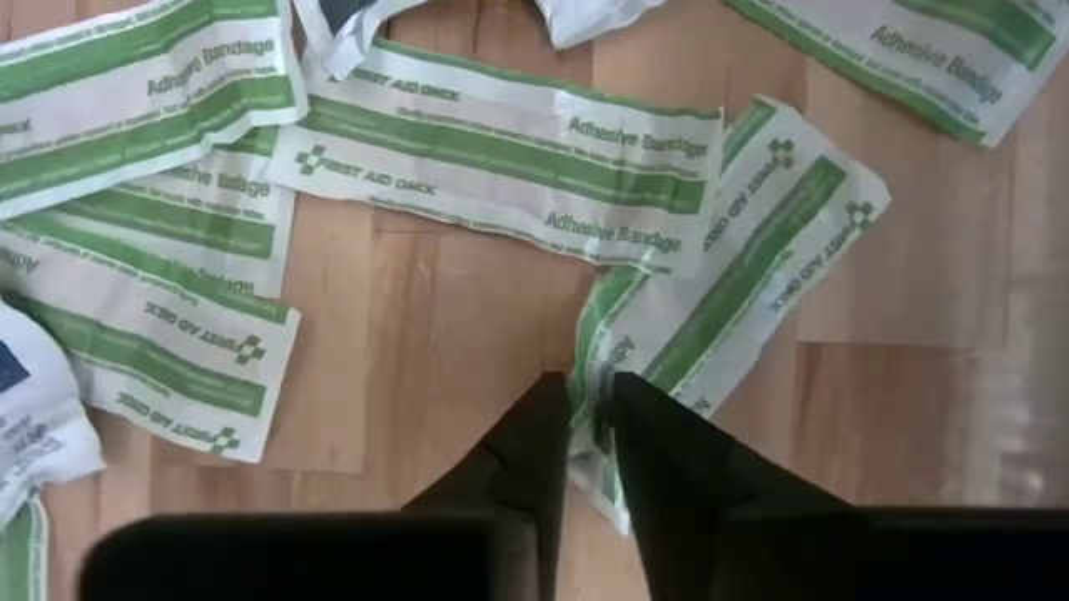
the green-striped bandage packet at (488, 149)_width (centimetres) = 3.2
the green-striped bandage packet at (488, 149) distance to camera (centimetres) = 10.9
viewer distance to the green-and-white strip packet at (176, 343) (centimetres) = 11.0
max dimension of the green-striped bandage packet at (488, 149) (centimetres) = 8.3
